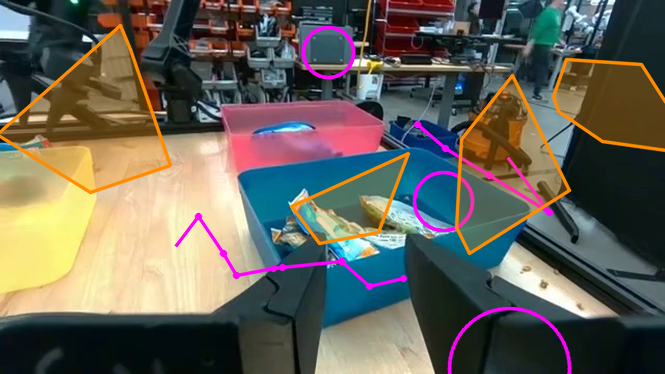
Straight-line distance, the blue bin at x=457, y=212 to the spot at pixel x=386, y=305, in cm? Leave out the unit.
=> 17
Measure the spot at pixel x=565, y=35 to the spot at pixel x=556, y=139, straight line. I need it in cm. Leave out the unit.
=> 203
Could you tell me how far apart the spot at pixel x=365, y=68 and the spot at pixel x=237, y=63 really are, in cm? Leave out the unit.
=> 75
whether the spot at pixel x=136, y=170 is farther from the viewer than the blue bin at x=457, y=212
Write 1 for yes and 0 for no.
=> 1
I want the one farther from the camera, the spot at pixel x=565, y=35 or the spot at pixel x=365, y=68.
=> spot at pixel x=565, y=35
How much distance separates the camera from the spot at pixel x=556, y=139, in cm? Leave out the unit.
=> 293
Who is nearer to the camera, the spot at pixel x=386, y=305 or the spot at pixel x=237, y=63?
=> spot at pixel x=386, y=305
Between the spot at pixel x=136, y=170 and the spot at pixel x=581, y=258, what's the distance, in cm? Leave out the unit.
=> 57
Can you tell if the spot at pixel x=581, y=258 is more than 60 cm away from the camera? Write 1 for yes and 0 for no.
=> 0
